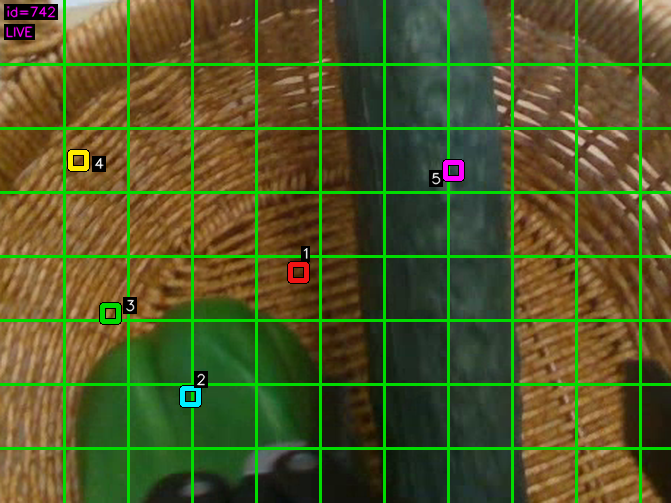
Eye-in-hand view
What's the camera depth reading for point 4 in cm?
26.6 cm.
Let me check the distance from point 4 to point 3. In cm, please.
5.2 cm.
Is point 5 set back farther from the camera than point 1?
Nope.
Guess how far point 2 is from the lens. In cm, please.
22.6 cm.
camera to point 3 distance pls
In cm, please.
28.5 cm.
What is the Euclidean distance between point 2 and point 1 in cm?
7.6 cm.
